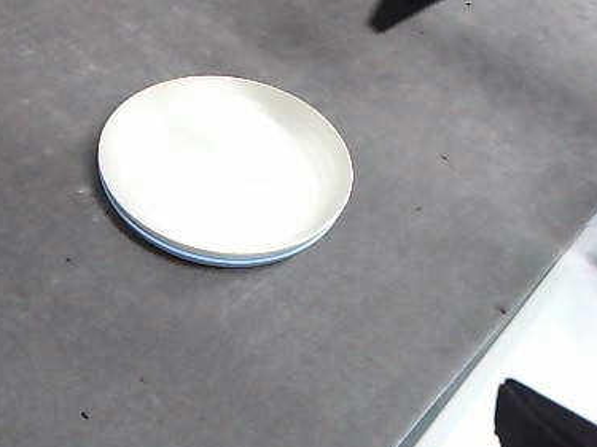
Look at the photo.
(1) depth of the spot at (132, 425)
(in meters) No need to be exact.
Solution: 0.45 meters, roughly.
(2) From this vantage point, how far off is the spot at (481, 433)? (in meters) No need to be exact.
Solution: 0.50 meters, roughly.
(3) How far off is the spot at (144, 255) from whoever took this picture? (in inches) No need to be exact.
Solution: Looks like 21 inches.
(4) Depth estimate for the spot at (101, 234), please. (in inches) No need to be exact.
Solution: It's roughly 21 inches from the lens.
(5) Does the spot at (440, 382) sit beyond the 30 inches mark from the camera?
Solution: no
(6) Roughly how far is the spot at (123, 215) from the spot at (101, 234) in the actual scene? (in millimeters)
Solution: Roughly 23 millimeters in a straight line.
